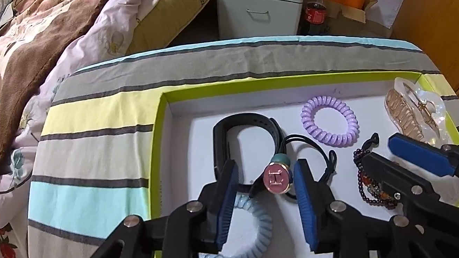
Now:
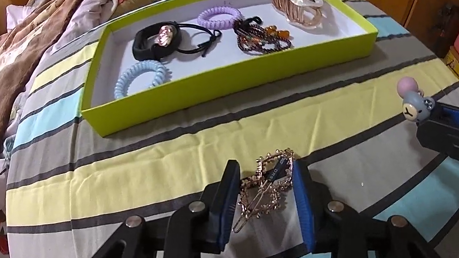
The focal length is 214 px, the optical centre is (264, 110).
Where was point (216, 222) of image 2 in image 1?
on the gripper
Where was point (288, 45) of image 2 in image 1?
hidden
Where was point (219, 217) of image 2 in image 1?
on the gripper
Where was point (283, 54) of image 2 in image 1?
hidden
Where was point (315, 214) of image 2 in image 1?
on the gripper
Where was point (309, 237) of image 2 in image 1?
on the gripper
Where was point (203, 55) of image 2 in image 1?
hidden
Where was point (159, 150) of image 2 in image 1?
out of view
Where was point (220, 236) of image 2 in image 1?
on the gripper
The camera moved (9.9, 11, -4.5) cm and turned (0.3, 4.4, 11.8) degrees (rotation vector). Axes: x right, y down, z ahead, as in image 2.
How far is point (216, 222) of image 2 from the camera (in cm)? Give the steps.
Same point in image 1: it moves with the camera, so can't triangulate
Estimated depth: about 7.1 cm
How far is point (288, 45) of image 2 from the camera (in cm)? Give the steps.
Same point in image 1: hidden, so can't triangulate
Estimated depth: about 19.9 cm
